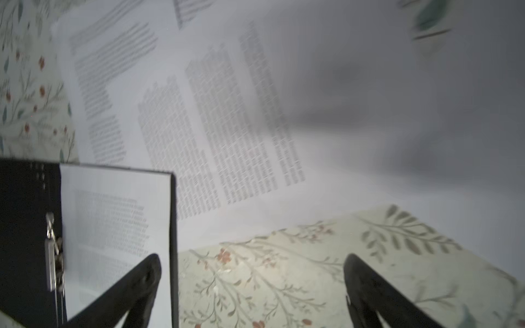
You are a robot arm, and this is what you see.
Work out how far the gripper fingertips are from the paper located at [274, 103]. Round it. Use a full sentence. The separation between the fingertips and the paper located at [274, 103] measures 12 cm.
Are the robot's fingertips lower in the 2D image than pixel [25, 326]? No.
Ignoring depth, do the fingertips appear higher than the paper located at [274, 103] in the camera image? No.
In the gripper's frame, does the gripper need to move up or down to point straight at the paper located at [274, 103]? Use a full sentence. In the gripper's own frame, pointing straight at the paper located at [274, 103] requires the gripper to move up.
